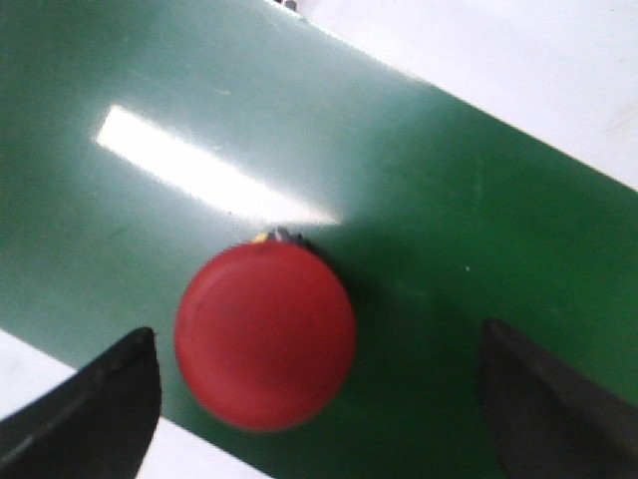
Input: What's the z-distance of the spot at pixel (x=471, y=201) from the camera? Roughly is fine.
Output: From the viewpoint of this photo, the spot at pixel (x=471, y=201) is 18 centimeters away.
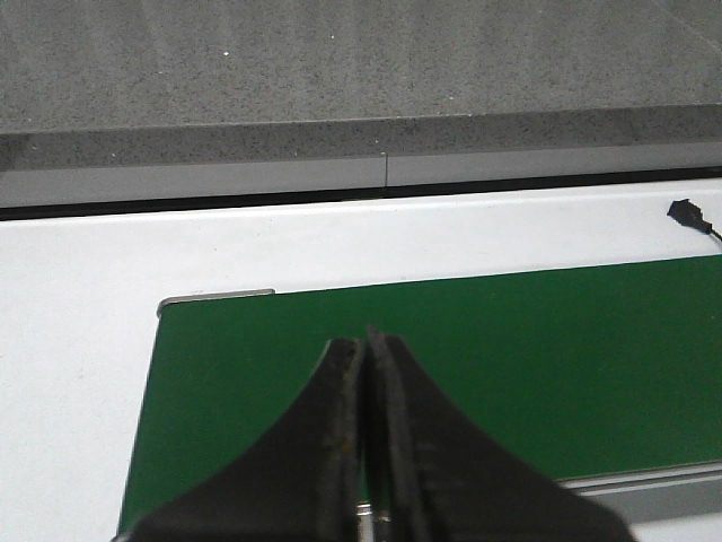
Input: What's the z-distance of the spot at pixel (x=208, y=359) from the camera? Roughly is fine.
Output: From the viewpoint of this photo, the spot at pixel (x=208, y=359) is 35 centimeters away.
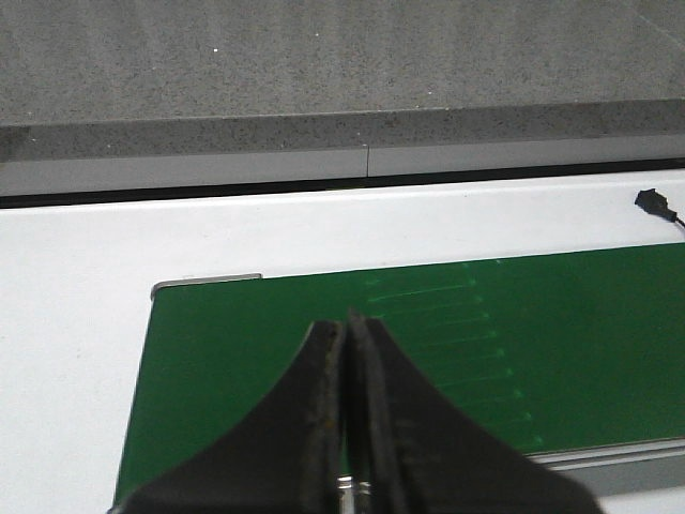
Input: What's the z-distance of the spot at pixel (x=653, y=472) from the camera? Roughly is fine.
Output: From the viewpoint of this photo, the spot at pixel (x=653, y=472) is 33 centimeters away.
